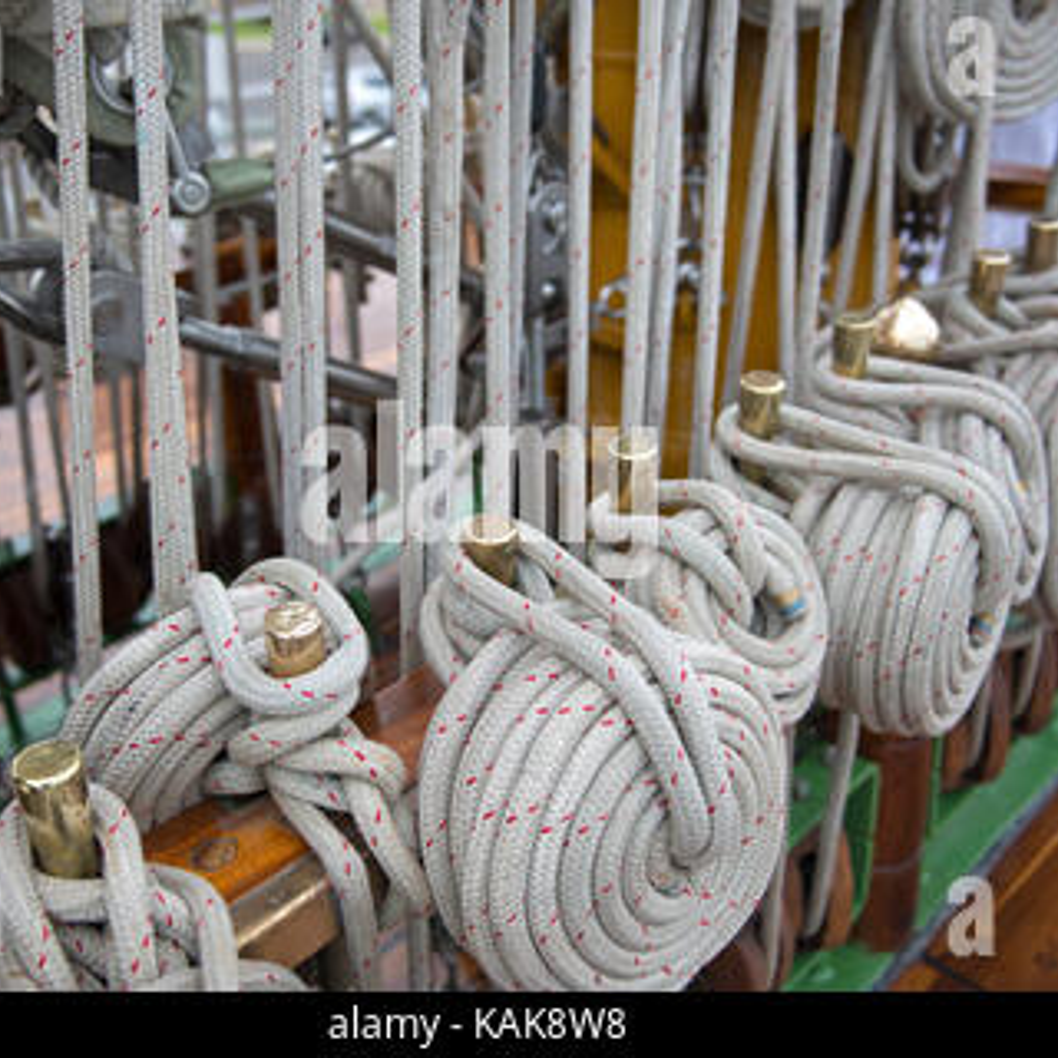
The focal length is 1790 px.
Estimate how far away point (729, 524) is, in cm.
132.4
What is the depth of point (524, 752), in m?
1.124
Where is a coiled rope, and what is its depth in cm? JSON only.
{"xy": [590, 781], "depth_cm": 112.0}
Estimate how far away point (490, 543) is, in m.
1.197
